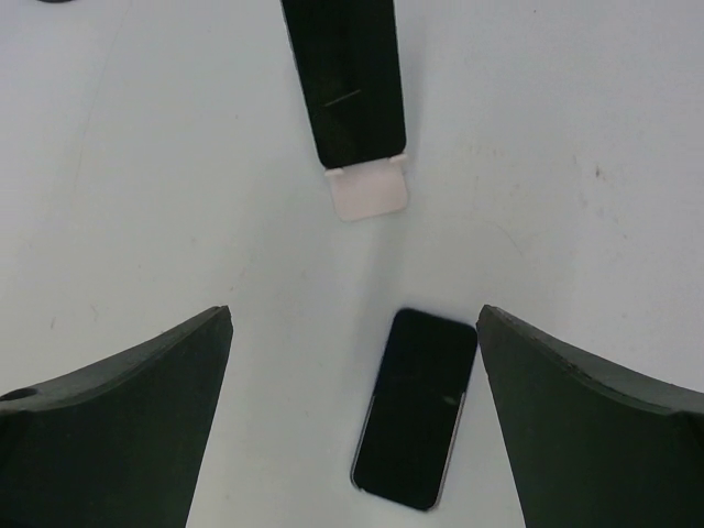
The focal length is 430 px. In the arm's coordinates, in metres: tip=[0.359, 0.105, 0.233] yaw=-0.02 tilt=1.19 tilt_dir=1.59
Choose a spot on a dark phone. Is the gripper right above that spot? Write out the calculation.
Dark phone: at (343, 39)
Where the gripper would land: (378, 365)
Offset right in the image ≈ -0.014 m
Offset up in the image ≈ 0.201 m
Image right, in the arm's axes = (cos(yaw), sin(yaw)) = (cos(-0.02), sin(-0.02)) = (1.000, -0.020)
Image up, in the arm's axes = (-sin(yaw), cos(yaw)) = (0.020, 1.000)
Move = offset right × image right + offset up × image up = -0.014 × (1.000, -0.020) + 0.201 × (0.020, 1.000) = (-0.010, 0.201) m
Target = tip + move = (0.359, 0.105) + (-0.010, 0.201) = (0.349, 0.306) m
Distance to move = √((-0.010)² + 0.201²) = 0.201 m
Lined up (within 0.02 m)? 0.201 ≥ 0.02, so no
